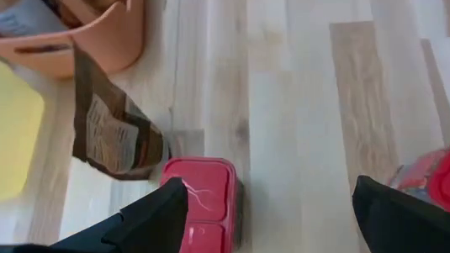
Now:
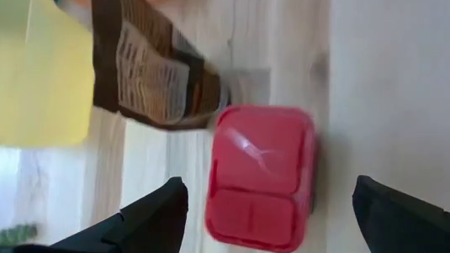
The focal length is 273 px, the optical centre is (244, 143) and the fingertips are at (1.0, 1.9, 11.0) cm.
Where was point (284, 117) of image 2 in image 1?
[215, 164]
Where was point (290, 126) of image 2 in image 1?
[219, 170]
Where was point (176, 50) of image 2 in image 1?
[128, 115]
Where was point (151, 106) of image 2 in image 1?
[108, 158]
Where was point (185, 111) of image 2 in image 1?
[133, 163]
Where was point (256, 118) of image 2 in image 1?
[194, 165]
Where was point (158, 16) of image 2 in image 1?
[116, 89]
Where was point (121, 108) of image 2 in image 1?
[88, 159]
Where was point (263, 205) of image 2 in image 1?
[199, 231]
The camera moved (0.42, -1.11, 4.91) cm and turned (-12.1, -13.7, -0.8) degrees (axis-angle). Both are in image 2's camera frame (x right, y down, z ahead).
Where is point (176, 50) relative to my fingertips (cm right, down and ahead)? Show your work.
Match in image 1: (128, 115)
Lens distortion: small
With the camera's turn undone = (128, 115) rotated by (12.1, 13.7, 0.8) degrees = (197, 57)
Shift in x = 197 − 176 = 21 px
Pixels from centre = 197 − 244 = -47 px
Depth = (focal length × move right − pixels from centre × move ahead) ÷ shift = (273 × 0.42 − (-47) × 4.91) ÷ 21 = (114.66 − (-230.77)) ÷ 21 = 345.43 ÷ 21 = 16.4 cm
Right of the camera = (x − centre x) × depth ÷ focal length = (176 − 244) × 16.4 ÷ 273 = -4.1 cm
Down from the camera = (y − centre y) × depth ÷ focal length = (50 − 143) × 16.4 ÷ 273 = -5.6 cm
From the fingertips = (right, down, depth) − fingertips = (-4.1, -5.6, 16.4) − (1.0, 1.9, 11.0) = (-5.1, -7.5, 5.4) cm
Between the fingers? no
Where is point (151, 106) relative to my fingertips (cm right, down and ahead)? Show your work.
Match in image 1: (108, 158)
Lens distortion: small
With the camera's turn undone = (108, 158) rotated by (12.1, 13.7, 0.8) degrees = (181, 100)
Shift in x = 181 − 151 = 30 px
Pixels from centre = 181 − 244 = -63 px
Depth = (focal length × move right − pixels from centre × move ahead) ÷ shift = (273 × 0.42 − (-63) × 4.91) ÷ 30 = (114.66 − (-309.33)) ÷ 30 = 423.99 ÷ 30 = 14.1 cm
Right of the camera = (x − centre x) × depth ÷ focal length = (151 − 244) × 14.1 ÷ 273 = -4.8 cm
Down from the camera = (y − centre y) × depth ÷ focal length = (106 − 143) × 14.1 ÷ 273 = -1.9 cm
From the fingertips = (right, down, depth) − fingertips = (-4.8, -1.9, 14.1) − (1.0, 1.9, 11.0) = (-5.8, -3.8, 3.1) cm
Between the fingers? no
